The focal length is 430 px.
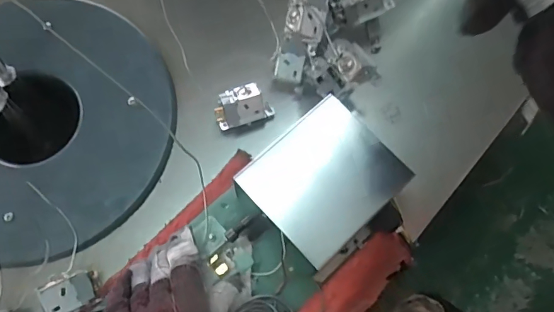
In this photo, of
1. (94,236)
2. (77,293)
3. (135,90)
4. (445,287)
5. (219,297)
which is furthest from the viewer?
(445,287)

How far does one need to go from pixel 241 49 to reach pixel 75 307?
1.108 feet

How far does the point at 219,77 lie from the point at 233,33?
0.056 m

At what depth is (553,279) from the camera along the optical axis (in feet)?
4.220

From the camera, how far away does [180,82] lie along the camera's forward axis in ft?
1.705

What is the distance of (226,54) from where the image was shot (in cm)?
53.0

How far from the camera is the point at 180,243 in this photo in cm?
36.5

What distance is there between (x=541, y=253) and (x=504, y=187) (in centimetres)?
23.0

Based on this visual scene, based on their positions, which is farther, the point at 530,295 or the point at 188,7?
the point at 530,295

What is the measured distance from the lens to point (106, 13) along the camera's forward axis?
518mm

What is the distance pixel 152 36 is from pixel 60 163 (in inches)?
7.25

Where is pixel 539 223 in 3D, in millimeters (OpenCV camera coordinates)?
(835, 214, 1365)

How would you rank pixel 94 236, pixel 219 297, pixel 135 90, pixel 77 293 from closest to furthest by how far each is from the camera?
1. pixel 219 297
2. pixel 77 293
3. pixel 94 236
4. pixel 135 90

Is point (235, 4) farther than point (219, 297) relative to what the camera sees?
Yes

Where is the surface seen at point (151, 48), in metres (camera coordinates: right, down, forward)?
(-0.152, -0.129, 0.514)

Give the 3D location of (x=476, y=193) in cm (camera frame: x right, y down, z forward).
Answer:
(61.5, 11.6, 131.9)

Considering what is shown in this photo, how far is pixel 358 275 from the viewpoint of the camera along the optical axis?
17.01 inches

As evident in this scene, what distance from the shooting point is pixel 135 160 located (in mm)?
480

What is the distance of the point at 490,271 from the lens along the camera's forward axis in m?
1.310

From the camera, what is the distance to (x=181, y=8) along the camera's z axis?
1.737ft

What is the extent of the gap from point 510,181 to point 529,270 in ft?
0.902

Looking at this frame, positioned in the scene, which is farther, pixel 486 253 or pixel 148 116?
pixel 486 253

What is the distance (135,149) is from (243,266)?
0.630ft
